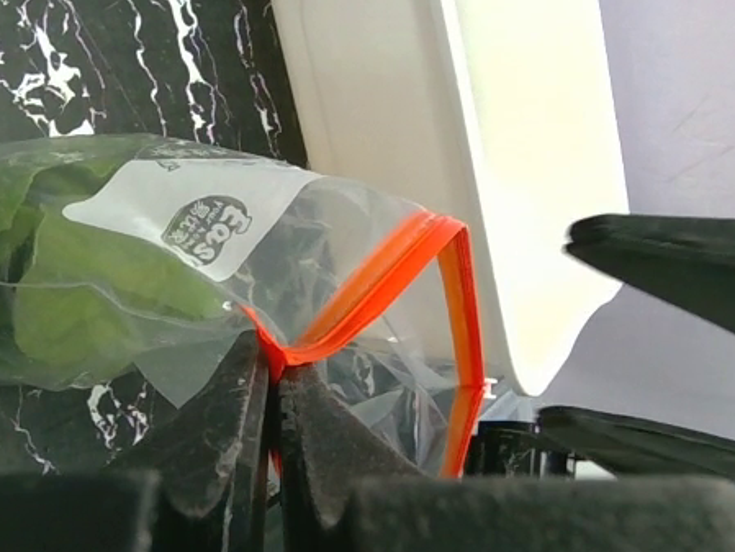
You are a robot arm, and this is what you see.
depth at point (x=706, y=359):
76cm
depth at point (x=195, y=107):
43cm
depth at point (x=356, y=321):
14cm
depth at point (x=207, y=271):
16cm
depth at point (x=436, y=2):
40cm
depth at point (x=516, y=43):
68cm
